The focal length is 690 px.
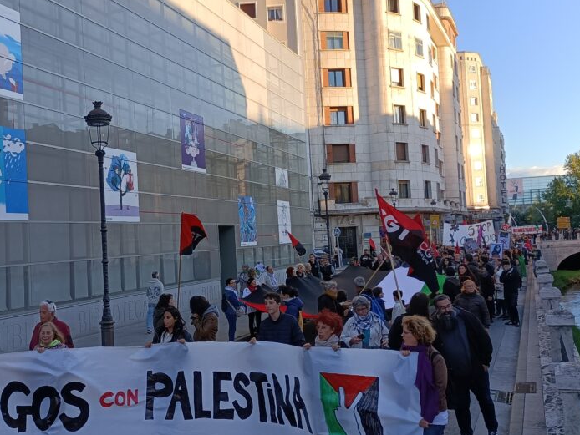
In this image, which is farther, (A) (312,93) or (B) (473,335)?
(A) (312,93)

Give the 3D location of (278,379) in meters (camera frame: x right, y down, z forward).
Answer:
(-0.12, 1.70, 7.35)

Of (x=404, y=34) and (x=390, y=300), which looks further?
(x=404, y=34)

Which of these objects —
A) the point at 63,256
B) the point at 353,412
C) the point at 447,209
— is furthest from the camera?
the point at 447,209

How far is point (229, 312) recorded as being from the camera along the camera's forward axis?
17.3m

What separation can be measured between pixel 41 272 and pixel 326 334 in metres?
12.9

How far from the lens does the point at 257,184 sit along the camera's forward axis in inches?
1425

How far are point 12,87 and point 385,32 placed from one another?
43.8m

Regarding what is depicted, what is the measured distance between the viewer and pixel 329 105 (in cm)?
5711

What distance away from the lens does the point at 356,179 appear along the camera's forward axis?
5697cm

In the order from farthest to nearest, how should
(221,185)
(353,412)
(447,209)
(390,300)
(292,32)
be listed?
(447,209) > (292,32) > (221,185) > (390,300) > (353,412)

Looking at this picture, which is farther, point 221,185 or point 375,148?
point 375,148

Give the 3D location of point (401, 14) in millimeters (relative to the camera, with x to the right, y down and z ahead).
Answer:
(9284, -16981, 58395)

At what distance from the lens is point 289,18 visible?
52.7m

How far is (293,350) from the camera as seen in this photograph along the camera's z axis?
23.6ft

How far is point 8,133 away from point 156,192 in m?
8.38

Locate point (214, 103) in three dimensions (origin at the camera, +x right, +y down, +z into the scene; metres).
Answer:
(-3.42, -5.13, 31.05)

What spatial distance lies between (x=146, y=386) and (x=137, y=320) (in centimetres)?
1541

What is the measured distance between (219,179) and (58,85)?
40.7 ft

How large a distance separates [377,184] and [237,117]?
2589 cm

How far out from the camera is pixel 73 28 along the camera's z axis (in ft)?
67.6

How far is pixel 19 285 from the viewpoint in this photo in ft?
57.3

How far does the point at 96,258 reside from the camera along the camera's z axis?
20.9 m
